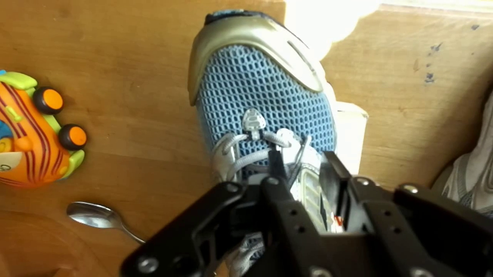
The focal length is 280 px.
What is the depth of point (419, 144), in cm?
28.6
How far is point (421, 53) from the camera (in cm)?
25.0
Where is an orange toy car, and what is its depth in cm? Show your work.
Location: (41, 153)
Endpoints: (43, 87), (43, 184)
Apparent span = 184 - 87 = 97 px
True span: about 9.8 cm
Distance = focal length * true span / apparent span = 280 * 9.8 / 97 = 28.3 cm
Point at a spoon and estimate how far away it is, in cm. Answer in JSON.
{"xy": [93, 214], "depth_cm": 34.6}
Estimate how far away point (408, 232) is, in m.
0.088
